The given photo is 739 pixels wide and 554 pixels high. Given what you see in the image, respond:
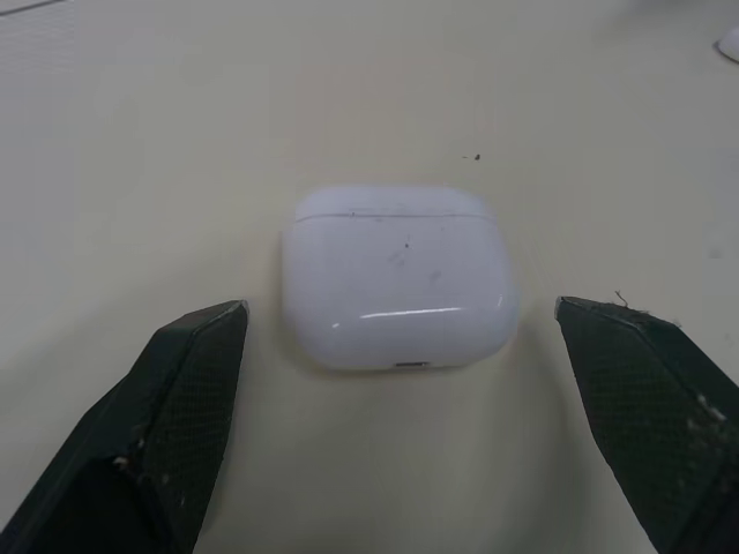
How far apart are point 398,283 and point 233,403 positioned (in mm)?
38

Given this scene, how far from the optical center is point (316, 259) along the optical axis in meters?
0.091

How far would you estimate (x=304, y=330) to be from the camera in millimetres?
87

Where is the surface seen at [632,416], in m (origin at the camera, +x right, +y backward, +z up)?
(0.042, -0.073, -0.022)

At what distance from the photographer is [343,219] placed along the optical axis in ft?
0.313

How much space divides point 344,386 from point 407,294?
0.024 meters

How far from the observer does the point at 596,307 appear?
0.087 meters

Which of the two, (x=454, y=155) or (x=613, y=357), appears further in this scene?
(x=454, y=155)

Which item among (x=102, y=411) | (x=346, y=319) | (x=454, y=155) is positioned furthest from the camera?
(x=454, y=155)

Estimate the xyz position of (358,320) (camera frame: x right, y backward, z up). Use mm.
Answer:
(-2, -86, -8)

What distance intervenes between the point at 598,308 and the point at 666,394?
24 mm

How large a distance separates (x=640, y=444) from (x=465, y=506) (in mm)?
35

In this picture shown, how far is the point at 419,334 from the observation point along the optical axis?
0.289 feet

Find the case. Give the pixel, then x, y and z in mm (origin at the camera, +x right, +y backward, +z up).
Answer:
(398, 278), at (6, -90, 0)

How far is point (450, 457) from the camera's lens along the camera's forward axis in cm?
9.2

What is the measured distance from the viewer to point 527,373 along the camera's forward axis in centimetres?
10.3

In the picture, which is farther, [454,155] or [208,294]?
[454,155]

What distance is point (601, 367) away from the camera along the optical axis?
8.1 cm
